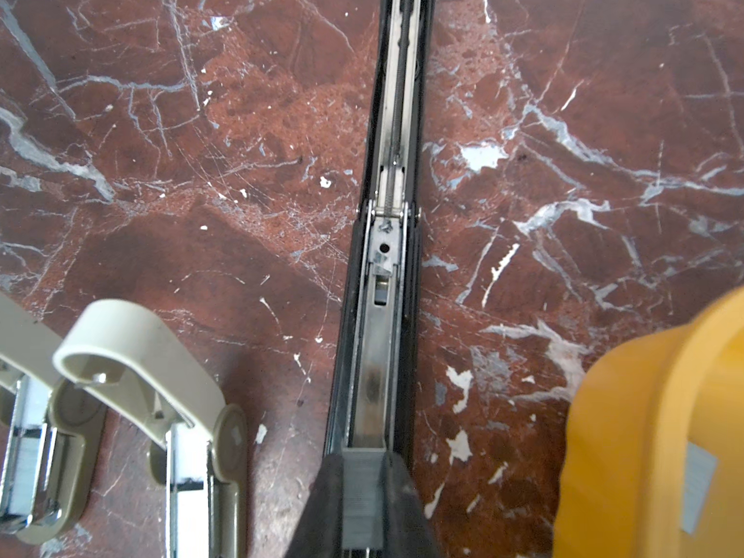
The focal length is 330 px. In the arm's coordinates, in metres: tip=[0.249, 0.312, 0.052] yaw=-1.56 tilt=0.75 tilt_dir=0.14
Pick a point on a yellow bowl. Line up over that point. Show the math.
Yellow bowl: at (711, 416)
Spot straight below the gripper: (354, 469)
Offset right in the picture ≈ 0.129 m
Offset up in the picture ≈ 0.011 m
Picture right, in the arm's axes = (cos(yaw), sin(yaw)) = (cos(-1.56), sin(-1.56)) = (0.011, -1.000)
Picture up, in the arm's axes = (-sin(yaw), cos(yaw)) = (1.000, 0.011)
Move = offset right × picture right + offset up × picture up = 0.129 × (0.011, -1.000) + 0.011 × (1.000, 0.011) = (0.012, -0.129) m
Goal = tip + move = (0.249, 0.312) + (0.012, -0.129) = (0.261, 0.183) m
Length of the move = √(0.012² + (-0.129)²) = 0.130 m
Lined up before moving (within 0.02 m)? 0.130 ≥ 0.02, so no
